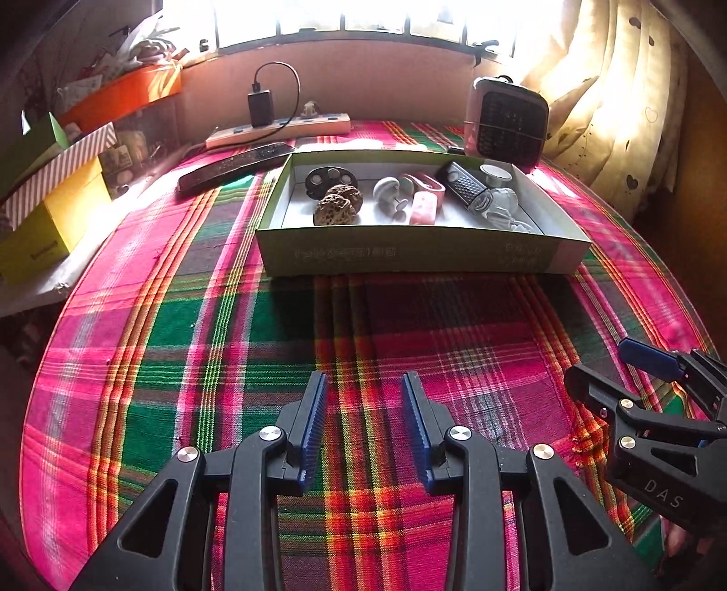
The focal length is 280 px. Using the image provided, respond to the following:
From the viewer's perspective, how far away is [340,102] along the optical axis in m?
0.486

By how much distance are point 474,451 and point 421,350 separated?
7.7cm

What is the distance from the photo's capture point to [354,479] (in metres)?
0.101

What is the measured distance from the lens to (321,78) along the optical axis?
441 millimetres

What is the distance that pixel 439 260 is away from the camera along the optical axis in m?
0.169

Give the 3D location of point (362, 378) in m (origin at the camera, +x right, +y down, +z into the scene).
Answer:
(0.000, 0.033, 0.132)

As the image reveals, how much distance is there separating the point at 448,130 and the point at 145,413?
2.080 feet

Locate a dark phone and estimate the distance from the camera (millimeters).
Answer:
(236,164), 292 millimeters

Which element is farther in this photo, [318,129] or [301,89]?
[301,89]

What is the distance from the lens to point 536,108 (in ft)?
0.791

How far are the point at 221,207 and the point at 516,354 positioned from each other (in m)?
0.278

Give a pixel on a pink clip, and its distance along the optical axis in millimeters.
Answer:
[425, 206], 188 millimeters

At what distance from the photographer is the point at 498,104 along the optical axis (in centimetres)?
25.4

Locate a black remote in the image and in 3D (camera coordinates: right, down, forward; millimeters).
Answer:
[463,184], at (91, -114, 227)

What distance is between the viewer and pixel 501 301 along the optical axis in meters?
0.166

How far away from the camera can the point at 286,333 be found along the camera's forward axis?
0.148 meters

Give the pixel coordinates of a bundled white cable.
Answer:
(517, 225)

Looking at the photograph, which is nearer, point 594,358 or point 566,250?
point 594,358

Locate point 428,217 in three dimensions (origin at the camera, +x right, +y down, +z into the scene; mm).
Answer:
(44, -63, 181)

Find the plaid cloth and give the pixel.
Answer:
(363,327)

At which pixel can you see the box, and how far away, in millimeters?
(422,254), 165 millimeters

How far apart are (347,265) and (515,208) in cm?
17.1
